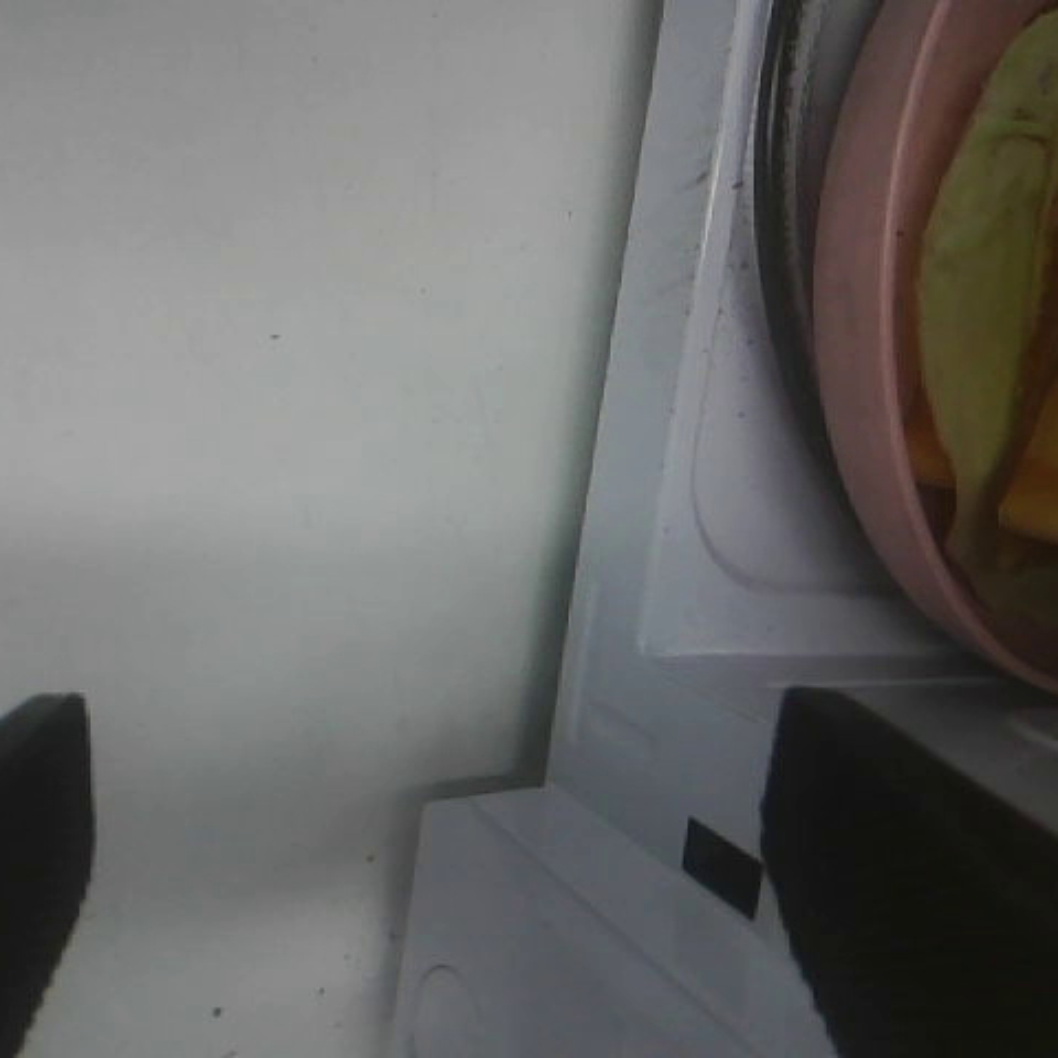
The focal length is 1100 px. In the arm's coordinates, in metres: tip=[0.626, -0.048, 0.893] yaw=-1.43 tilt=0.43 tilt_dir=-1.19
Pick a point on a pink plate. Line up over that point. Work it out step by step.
Pink plate: pixel (929, 56)
Going straight down, the gripper lands at: (157, 470)
Offset right in the image ≈ 0.138 m
Offset up in the image ≈ 0.087 m
Image right, in the arm's axes = (cos(yaw), sin(yaw)) = (cos(-1.43), sin(-1.43)) = (0.140, -0.990)
Image up, in the arm's axes = (-sin(yaw), cos(yaw)) = (0.990, 0.140)
Move = offset right · image right + offset up · image up = 0.138 · (0.140, -0.990) + 0.087 · (0.990, 0.140) = (0.105, -0.124) m
New position = tip + move = (0.626, -0.048) + (0.105, -0.124) = (0.731, -0.172) m
Length of the move = √(0.105² + (-0.124)²) = 0.162 m
Lined up already (within 0.02 m)? 0.162 ≥ 0.02, so no
